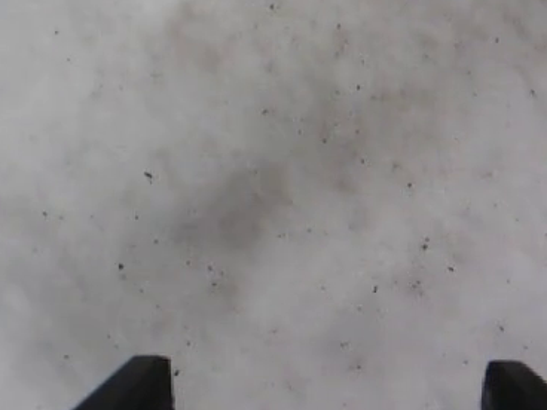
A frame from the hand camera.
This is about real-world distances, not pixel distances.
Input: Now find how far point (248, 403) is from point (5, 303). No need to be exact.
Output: 0.07 metres.
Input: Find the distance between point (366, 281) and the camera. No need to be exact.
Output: 0.22 metres.
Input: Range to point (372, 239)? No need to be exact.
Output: 0.22 metres.
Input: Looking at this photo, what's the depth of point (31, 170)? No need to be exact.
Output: 0.21 metres.
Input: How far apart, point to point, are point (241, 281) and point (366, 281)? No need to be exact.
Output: 0.04 metres.
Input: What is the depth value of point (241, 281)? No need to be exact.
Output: 0.21 metres.
